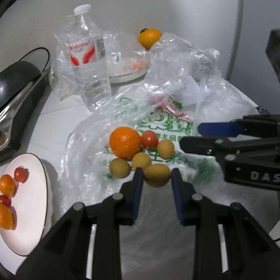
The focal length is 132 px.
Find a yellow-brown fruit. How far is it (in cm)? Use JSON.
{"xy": [157, 177], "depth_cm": 11.8}
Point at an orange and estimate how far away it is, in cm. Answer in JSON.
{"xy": [125, 144], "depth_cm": 15.9}
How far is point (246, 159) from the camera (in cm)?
6.6
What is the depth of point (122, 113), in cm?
21.0
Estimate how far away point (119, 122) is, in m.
0.207
